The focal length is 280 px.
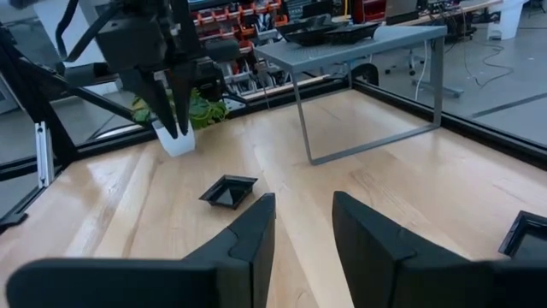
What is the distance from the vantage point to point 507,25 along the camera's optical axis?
3.177 metres

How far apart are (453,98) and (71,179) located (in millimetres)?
2756

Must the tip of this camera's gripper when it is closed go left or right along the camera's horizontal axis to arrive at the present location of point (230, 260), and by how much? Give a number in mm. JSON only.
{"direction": "left", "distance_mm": 20}

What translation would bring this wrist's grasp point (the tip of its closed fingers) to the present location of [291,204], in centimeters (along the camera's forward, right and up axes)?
(24.1, 1.1, -4.4)

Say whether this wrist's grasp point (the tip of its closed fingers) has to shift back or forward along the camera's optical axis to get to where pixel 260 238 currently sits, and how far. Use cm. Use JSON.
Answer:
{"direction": "back", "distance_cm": 4.2}

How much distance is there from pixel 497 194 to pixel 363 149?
17.8 centimetres

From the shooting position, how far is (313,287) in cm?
24.3

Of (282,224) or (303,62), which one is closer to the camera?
(282,224)

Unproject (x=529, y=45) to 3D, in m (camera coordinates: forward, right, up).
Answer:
(3.264, 3.031, 1.303)

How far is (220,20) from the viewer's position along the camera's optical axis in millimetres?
1954

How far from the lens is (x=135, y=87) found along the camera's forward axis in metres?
0.290

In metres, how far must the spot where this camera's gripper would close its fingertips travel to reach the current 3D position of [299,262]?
0.183

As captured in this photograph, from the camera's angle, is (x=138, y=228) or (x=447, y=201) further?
(x=138, y=228)

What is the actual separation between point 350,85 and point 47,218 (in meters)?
0.687

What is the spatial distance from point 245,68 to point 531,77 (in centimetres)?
254.5

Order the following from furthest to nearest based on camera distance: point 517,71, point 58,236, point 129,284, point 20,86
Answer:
point 517,71, point 20,86, point 58,236, point 129,284

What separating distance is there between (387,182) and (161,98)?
0.958ft

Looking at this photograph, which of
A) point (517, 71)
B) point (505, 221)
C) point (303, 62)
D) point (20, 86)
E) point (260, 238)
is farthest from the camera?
point (517, 71)

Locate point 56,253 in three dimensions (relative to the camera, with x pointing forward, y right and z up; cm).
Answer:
(35.6, -28.3, -12.8)

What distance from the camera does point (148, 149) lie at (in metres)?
0.630

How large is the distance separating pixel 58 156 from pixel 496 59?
401.1 cm

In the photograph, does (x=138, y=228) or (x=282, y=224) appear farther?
(x=138, y=228)

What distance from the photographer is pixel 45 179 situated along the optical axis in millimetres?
556

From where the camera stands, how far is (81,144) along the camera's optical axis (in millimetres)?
681

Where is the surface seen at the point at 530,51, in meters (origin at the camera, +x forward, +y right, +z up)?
(3.082, 2.872, 1.164)

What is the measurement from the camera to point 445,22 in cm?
235.8

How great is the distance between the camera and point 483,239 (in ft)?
0.821
